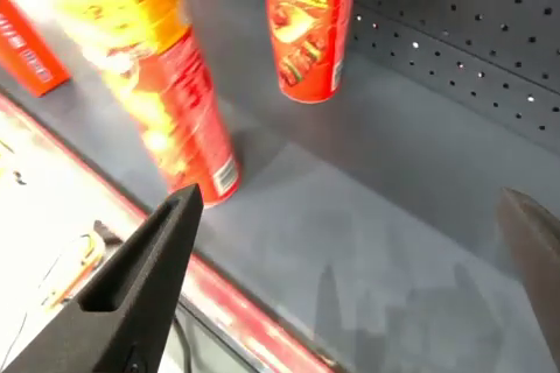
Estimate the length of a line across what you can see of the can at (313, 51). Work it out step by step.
Real span ~ 6.7 cm
Opposite edges: (273, 51), (344, 51)
Span in the image = 344 - 273 = 71 px
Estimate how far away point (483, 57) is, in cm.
36.4
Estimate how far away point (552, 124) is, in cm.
36.6
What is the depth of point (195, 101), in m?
0.25
